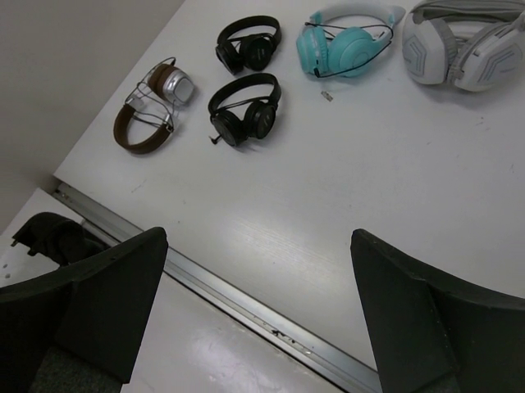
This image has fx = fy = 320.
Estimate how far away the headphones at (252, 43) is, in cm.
67.9
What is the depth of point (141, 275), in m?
0.121
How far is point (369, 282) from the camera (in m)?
0.123
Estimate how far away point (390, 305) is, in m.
0.101
